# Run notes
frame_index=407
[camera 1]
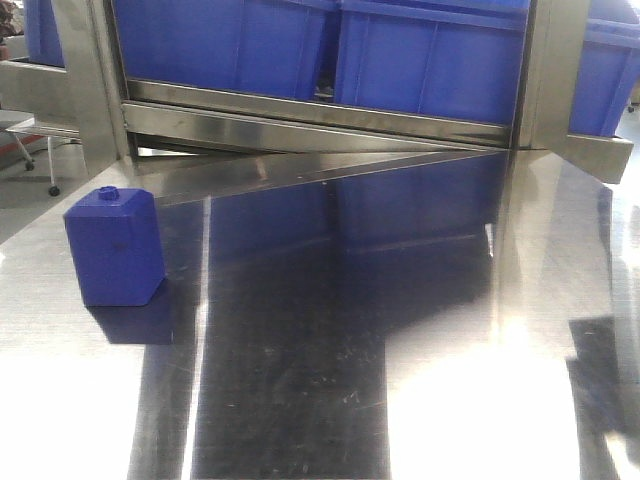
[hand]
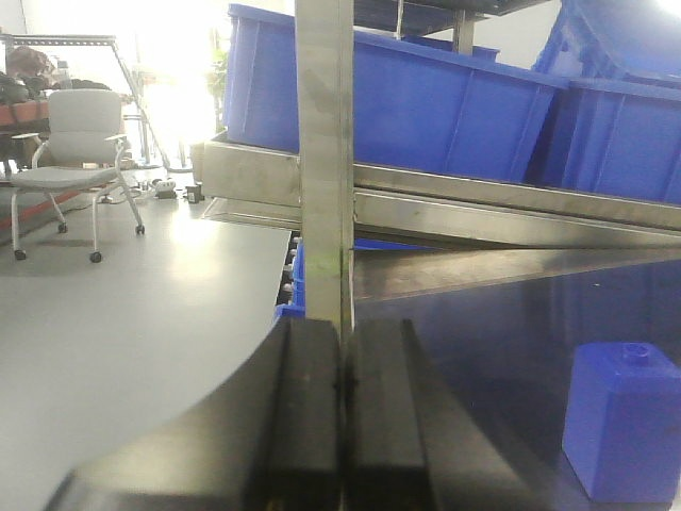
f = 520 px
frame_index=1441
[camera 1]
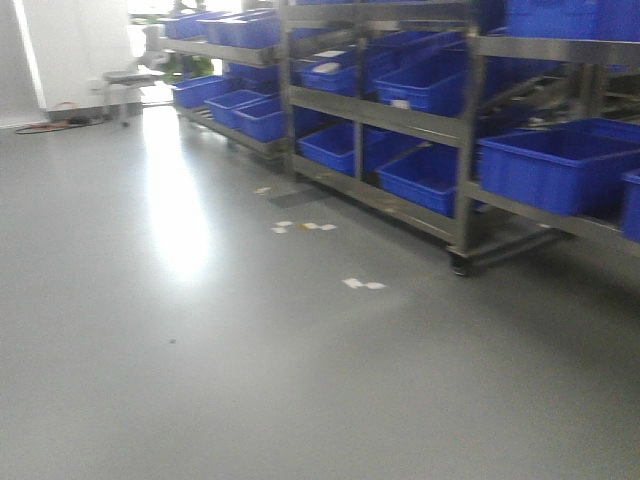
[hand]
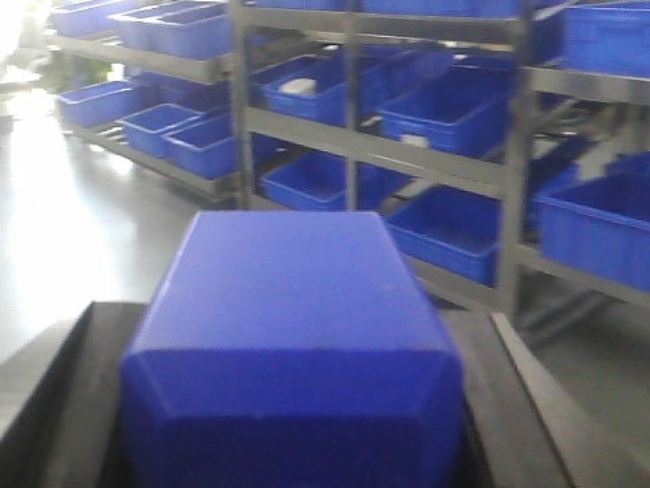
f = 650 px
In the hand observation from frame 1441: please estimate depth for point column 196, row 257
0.11 meters from the camera.
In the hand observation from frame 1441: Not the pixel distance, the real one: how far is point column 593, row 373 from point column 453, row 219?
Somewhere around 0.62 meters.
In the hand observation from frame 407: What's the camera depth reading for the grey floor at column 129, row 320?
That's 1.81 meters.
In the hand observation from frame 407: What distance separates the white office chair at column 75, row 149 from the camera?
Somewhere near 2.59 meters.
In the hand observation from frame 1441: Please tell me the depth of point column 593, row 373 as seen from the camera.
Somewhere near 2.01 meters.
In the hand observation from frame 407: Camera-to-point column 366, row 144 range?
That's 0.71 meters.
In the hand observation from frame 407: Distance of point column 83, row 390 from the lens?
1.43 meters, roughly.
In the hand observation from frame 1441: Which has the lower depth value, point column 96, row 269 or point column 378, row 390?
Point column 378, row 390.
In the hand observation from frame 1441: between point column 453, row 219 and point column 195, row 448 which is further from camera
Point column 453, row 219, it's more distant.
